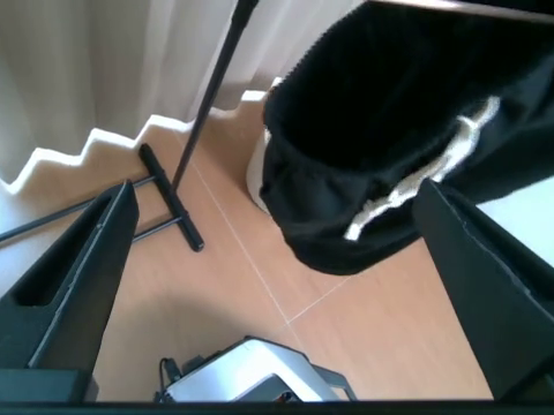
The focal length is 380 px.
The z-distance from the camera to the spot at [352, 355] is 1.30 m.
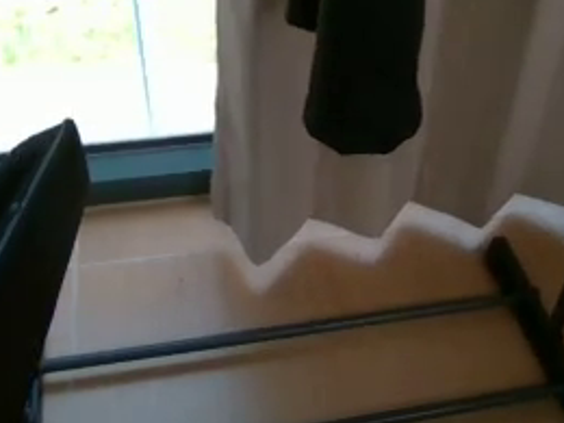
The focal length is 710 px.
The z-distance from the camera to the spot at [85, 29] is 1.17 m.
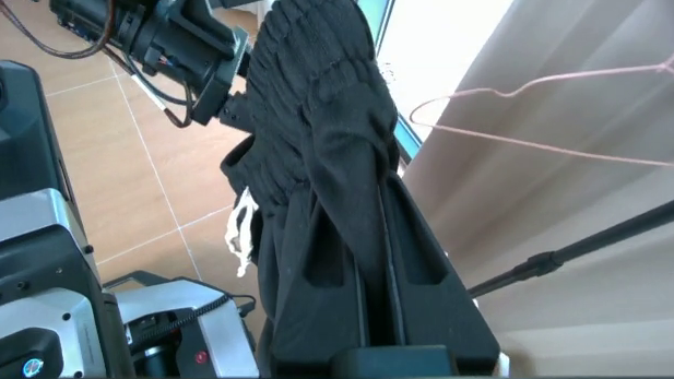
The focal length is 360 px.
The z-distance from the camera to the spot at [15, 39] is 1.51 m.
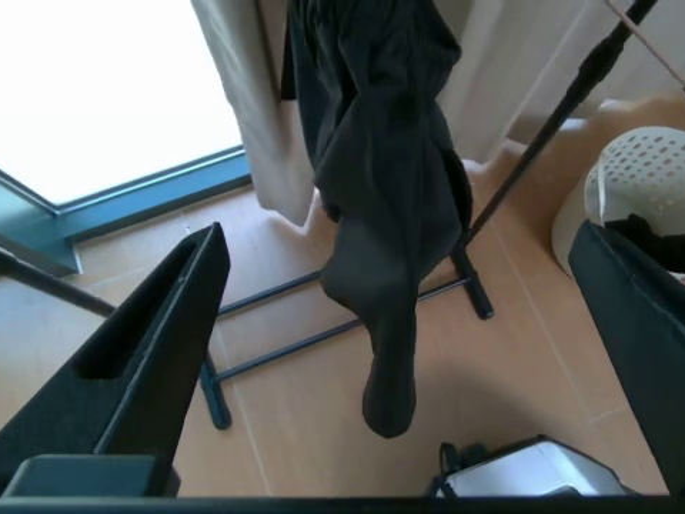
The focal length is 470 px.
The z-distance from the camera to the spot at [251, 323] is 1.29 m.
